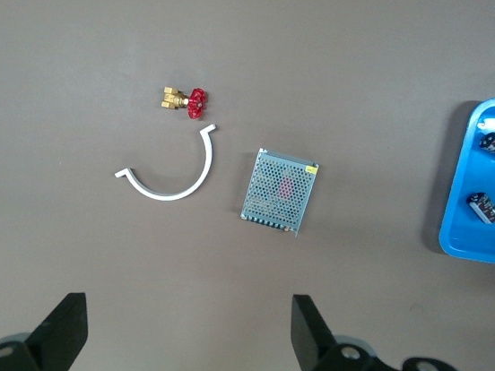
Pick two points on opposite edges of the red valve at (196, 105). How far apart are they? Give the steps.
Real size ≈ 5.0 cm
Edge pixels: (194, 118), (199, 88)
Size in pixels = √((199 − 194)² + (118 − 88)²) = 30 px
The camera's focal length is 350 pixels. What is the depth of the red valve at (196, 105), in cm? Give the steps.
Depth = focal length × real size ÷ size in pixels = 350 × 5.0 ÷ 30 = 58.3 cm
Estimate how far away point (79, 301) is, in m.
0.143
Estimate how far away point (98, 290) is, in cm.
68.8
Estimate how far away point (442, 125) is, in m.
0.577
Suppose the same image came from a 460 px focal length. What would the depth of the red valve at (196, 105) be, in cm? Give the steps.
Depth = focal length × real size ÷ size in pixels = 460 × 5.0 ÷ 30 = 76.7 cm
